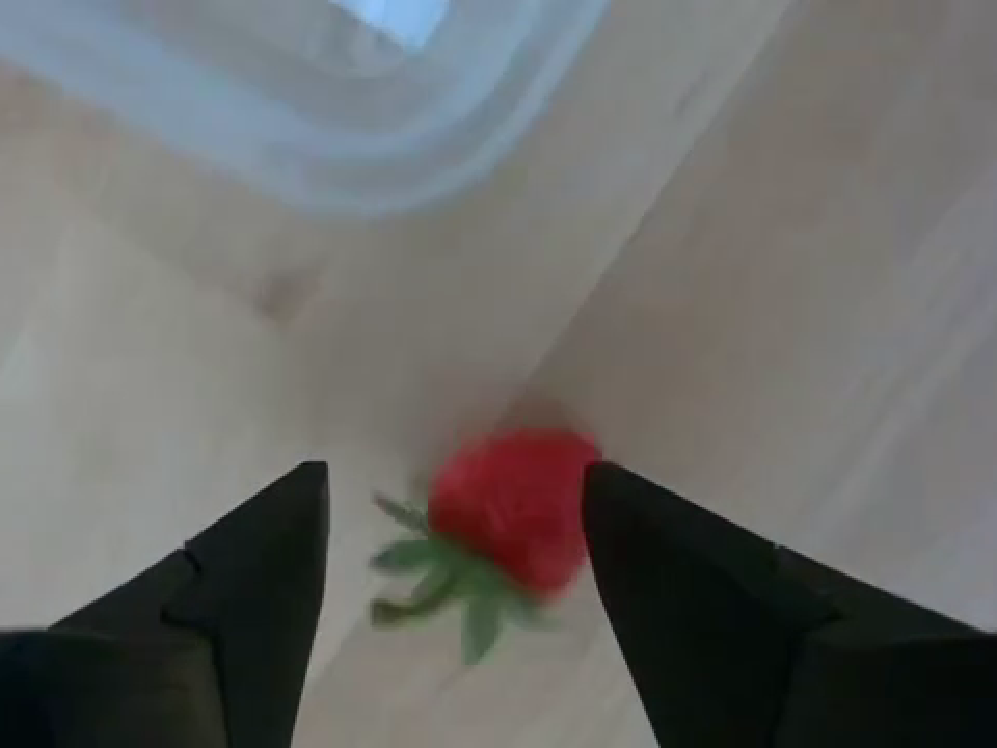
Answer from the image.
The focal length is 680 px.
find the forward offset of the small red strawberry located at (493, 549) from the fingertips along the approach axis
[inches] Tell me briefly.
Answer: About 0.7 inches, forward only.
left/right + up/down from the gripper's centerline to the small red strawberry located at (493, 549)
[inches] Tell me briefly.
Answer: Go 0.3 inches right and 0.9 inches down.
